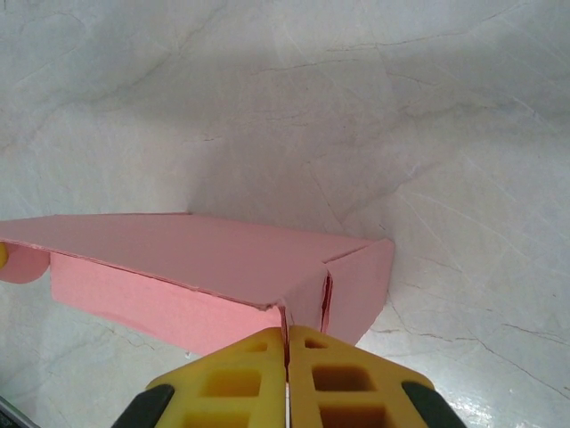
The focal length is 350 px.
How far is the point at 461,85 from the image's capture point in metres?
0.18

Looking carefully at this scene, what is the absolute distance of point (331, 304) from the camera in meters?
0.12

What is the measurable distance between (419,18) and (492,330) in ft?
0.56

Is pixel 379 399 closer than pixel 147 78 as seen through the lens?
Yes

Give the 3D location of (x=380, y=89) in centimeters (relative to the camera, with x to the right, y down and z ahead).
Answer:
(5.7, -7.1, 19.8)

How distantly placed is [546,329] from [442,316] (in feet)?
0.15

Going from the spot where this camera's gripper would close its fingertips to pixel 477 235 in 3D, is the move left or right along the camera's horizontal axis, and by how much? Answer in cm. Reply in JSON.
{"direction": "right", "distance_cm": 10.1}

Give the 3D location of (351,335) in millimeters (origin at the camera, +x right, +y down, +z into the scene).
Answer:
(30, 51, 148)

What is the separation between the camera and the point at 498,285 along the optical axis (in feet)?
0.58

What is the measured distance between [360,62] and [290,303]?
164mm

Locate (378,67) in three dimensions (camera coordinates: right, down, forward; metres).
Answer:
(0.055, -0.084, 0.198)

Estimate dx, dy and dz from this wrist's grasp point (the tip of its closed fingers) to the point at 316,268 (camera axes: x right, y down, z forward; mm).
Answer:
(10, -18, 21)

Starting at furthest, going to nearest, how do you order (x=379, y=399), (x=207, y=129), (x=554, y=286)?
(x=207, y=129) > (x=554, y=286) > (x=379, y=399)

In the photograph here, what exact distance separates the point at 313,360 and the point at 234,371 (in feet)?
0.05

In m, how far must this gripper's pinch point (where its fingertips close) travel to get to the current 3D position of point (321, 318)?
0.02

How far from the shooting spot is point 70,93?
32.4 centimetres

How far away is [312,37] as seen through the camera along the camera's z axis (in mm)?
215

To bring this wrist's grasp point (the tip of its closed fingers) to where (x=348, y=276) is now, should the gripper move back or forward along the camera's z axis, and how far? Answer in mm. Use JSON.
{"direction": "forward", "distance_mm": 39}

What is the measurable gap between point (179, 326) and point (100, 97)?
0.25 metres

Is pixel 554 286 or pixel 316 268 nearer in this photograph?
pixel 316 268

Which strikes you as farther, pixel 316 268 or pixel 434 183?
pixel 434 183

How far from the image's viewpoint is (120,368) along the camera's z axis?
315mm

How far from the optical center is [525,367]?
0.17m

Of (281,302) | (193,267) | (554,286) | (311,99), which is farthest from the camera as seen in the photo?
(311,99)

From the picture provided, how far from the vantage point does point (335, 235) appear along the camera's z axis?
0.698 feet

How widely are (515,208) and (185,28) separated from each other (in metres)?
0.25

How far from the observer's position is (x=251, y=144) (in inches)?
9.39
